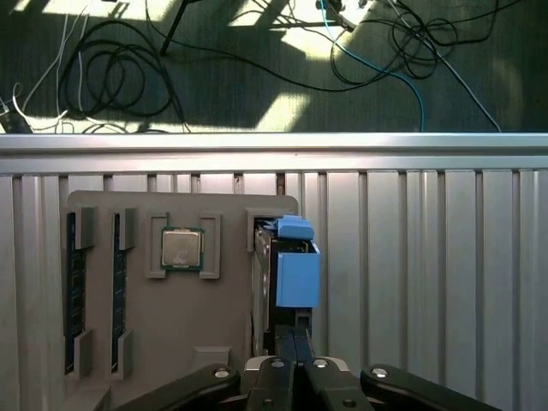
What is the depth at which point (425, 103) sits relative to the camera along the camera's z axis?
119.1cm

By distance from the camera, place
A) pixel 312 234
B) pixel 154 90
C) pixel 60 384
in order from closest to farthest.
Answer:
pixel 312 234 < pixel 60 384 < pixel 154 90

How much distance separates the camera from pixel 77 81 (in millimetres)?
1120

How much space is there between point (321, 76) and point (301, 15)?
0.219m

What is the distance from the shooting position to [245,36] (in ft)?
3.768

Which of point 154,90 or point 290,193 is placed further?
point 154,90

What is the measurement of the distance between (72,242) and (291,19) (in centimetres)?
113.6

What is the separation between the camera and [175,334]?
1.012 ft

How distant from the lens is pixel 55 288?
1.008ft

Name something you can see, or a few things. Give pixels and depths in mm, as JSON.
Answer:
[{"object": "processor chip", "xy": [181, 248], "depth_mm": 295}, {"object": "ribbed metal table", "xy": [428, 283], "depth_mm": 334}, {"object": "disk", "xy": [287, 274], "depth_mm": 162}, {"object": "grey tray", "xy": [198, 318], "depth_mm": 309}]

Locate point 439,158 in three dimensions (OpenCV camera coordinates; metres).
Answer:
(0.163, -0.051, 0.332)

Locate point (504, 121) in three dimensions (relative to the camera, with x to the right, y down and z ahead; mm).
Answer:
(835, -322, 1212)

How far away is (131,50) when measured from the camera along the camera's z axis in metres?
1.127

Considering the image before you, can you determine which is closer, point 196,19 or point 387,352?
point 387,352

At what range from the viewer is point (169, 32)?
42.07 inches

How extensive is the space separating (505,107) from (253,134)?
4.171 ft

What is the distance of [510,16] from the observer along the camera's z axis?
1.201 m

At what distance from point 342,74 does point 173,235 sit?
1.056 m
